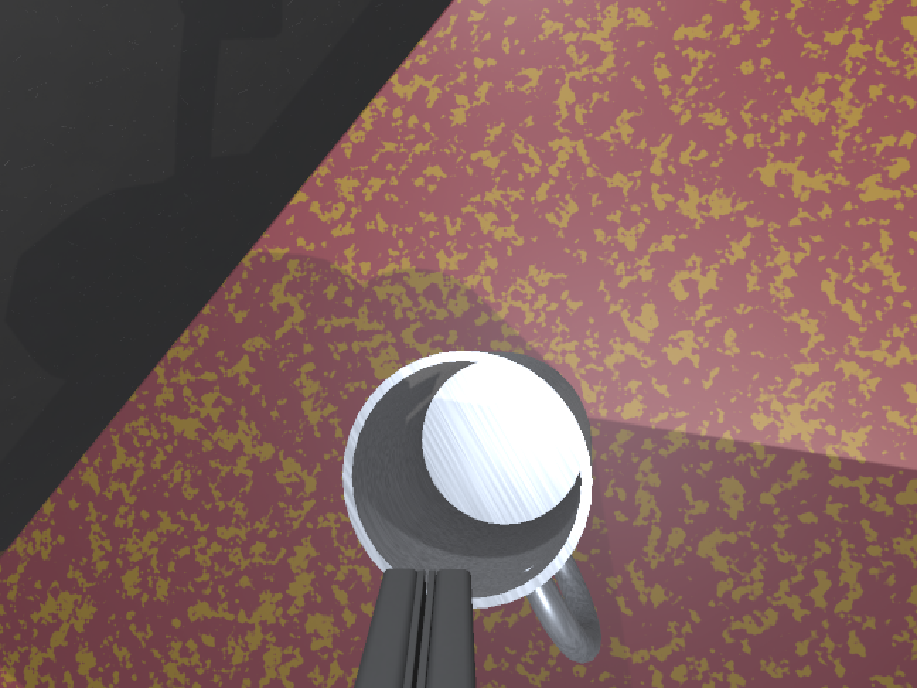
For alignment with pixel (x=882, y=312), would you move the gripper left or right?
right

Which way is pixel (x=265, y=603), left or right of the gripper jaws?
left

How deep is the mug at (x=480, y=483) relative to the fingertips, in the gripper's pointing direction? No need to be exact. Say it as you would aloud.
one hundred twenty-five millimetres

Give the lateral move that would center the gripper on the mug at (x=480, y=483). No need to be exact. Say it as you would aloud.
right by seven millimetres

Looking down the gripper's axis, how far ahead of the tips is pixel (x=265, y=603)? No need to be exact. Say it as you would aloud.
one hundred eleven millimetres

